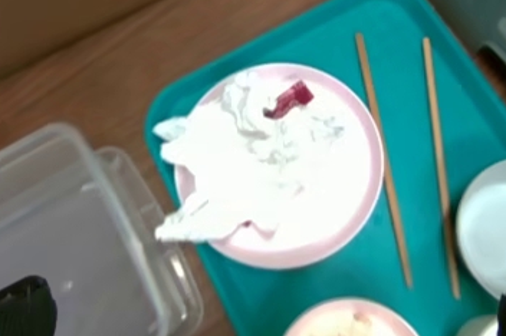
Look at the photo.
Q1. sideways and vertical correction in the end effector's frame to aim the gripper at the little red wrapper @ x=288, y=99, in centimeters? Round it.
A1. right 1 / down 8

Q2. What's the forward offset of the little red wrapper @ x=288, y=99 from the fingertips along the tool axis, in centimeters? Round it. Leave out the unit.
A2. 32

